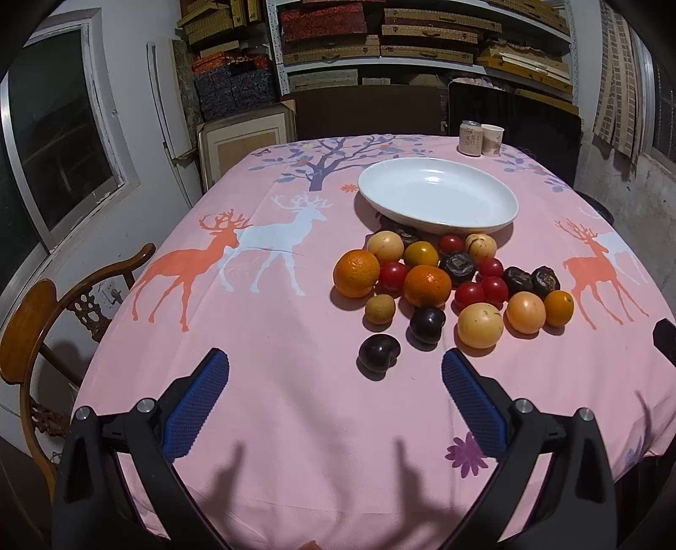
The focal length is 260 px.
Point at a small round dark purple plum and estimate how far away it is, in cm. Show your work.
Location: (379, 352)
Edge pixels: (365, 367), (393, 337)
Span in pixels = √((393 − 365)² + (367 − 337)²) = 41 px
True span ≈ 3.2 cm
Distance = focal length × true span / span in pixels = 260 × 3.2 / 41 = 20.3 cm
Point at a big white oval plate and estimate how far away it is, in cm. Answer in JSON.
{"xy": [437, 197], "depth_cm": 38.4}
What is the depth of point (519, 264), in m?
0.269
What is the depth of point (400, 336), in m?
0.222
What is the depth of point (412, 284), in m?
0.224
